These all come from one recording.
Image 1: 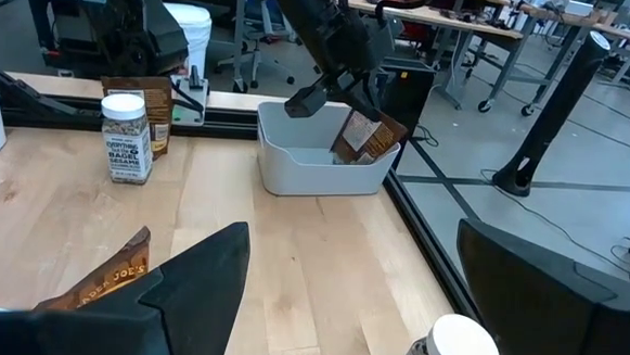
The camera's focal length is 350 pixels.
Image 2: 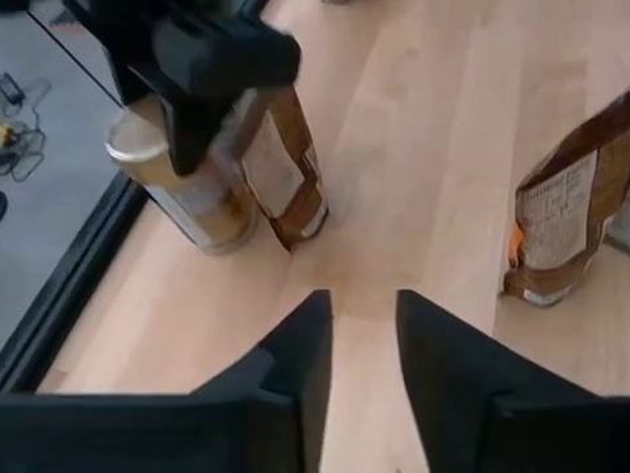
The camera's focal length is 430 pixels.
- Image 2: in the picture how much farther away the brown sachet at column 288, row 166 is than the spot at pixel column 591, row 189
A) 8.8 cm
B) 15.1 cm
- A)
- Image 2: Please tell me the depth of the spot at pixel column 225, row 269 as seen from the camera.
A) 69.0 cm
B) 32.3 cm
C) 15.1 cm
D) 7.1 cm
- B)
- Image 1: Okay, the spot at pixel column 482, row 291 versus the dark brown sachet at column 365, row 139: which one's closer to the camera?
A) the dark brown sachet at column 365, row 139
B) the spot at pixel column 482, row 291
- B)
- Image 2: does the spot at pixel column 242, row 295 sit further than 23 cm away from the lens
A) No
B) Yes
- B)
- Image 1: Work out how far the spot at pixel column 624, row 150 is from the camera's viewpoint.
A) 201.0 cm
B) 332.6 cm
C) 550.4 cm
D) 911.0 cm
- B)
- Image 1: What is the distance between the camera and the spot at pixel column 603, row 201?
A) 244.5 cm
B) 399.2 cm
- A)
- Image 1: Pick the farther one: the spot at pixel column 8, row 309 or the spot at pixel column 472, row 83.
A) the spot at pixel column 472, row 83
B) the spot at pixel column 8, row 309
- A)
